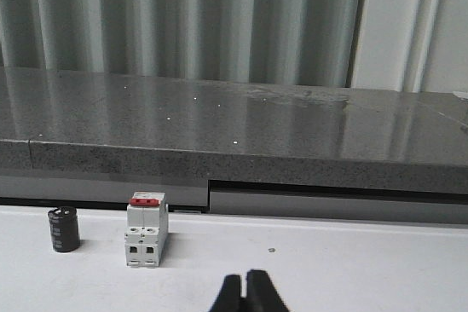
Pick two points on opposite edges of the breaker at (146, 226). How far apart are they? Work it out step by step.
Actual span: about 8.4 cm
Edge pixels: (146, 192), (146, 266)
Span in pixels = 266 - 192 = 74 px
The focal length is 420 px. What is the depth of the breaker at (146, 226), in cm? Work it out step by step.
Depth = focal length * actual span / span in pixels = 420 * 8.4 / 74 = 47.7 cm
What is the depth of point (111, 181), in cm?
57.0
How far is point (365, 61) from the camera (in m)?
1.092
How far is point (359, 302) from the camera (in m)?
0.433
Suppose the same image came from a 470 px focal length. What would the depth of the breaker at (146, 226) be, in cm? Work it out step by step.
Depth = focal length * actual span / span in pixels = 470 * 8.4 / 74 = 53.4 cm
